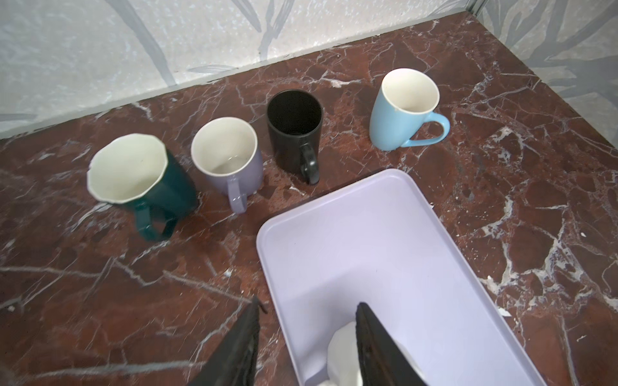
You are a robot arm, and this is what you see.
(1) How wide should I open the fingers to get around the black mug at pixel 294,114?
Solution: The span of the black mug at pixel 294,114 from edge to edge is 69 mm.
